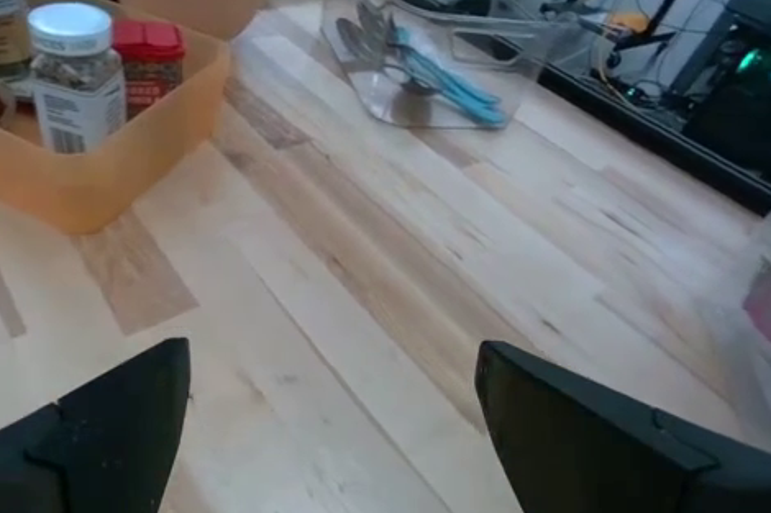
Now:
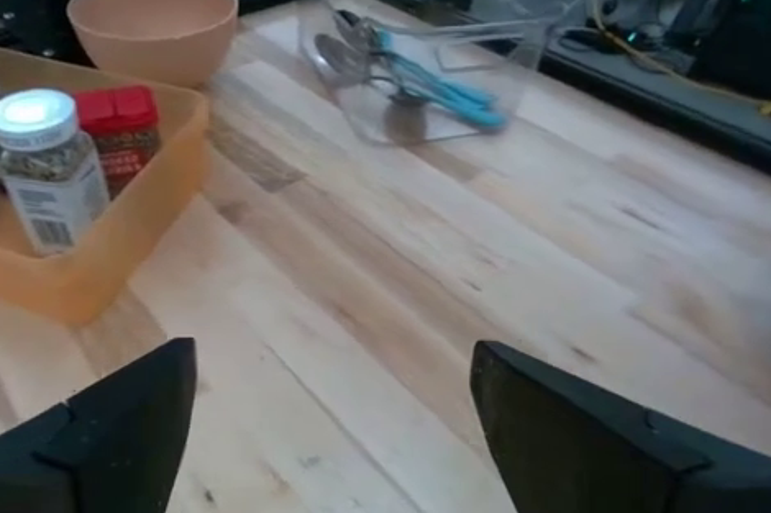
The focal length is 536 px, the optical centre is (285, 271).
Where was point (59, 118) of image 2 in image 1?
[97, 29]
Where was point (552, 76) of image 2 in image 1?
[553, 91]
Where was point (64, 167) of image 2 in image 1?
[92, 78]
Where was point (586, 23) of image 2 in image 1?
[590, 73]
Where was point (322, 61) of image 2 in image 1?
[340, 44]
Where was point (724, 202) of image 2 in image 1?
[696, 220]
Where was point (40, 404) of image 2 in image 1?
[36, 296]
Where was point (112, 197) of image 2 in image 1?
[129, 119]
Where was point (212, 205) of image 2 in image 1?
[219, 152]
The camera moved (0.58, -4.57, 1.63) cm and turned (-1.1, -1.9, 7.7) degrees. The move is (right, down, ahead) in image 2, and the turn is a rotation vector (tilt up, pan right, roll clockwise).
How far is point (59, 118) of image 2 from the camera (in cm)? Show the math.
In image 1: (97, 29)
Lens distortion: small
Corrected for the turn = (97, 29) rotated by (1.1, 1.9, -7.7) degrees = (84, 46)
Parallax in y = 46 - 118 = -72 px
Pixels from centre = 46 - 271 = -225 px
Depth = (focal length · move down - pixels from centre · move ahead) / parallax = (536 · (-4.57) - (-225) · 1.63) / (-72) = (-2449.52 - (-366.75)) / (-72) = -2082.77 / (-72) = 28.9 cm
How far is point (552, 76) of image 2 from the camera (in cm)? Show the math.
In image 1: (553, 91)
Lens distortion: small
Corrected for the turn = (553, 91) rotated by (1.1, 1.9, -7.7) degrees = (550, 40)
Parallax in y = 40 - 76 = -36 px
Pixels from centre = 40 - 271 = -231 px
Depth = (focal length · move down - pixels from centre · move ahead) / parallax = (536 · (-4.57) - (-231) · 1.63) / (-36) = (-2449.52 - (-376.53)) / (-36) = -2072.99 / (-36) = 57.6 cm
